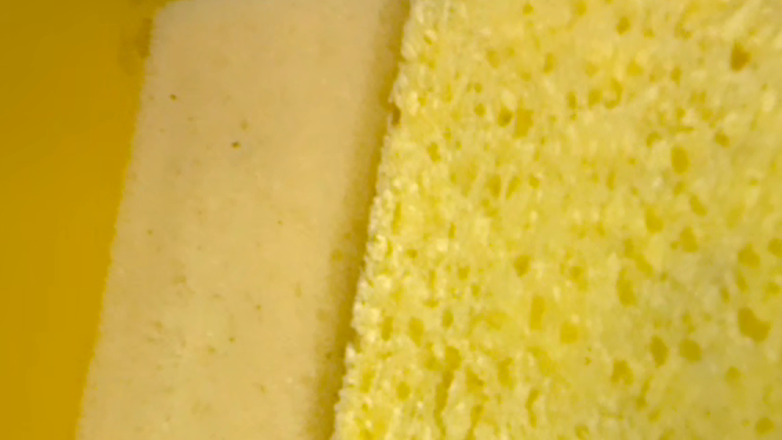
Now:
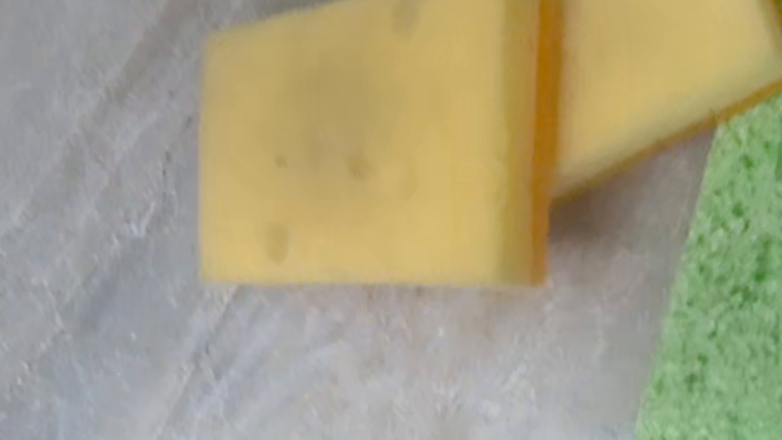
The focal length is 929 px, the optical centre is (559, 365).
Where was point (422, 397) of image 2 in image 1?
out of view
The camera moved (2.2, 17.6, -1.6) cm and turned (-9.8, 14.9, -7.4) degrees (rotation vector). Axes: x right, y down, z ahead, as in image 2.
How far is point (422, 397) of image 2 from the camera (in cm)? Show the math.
Same point in image 1: out of view, so can't triangulate
Estimated depth ≈ 27.3 cm
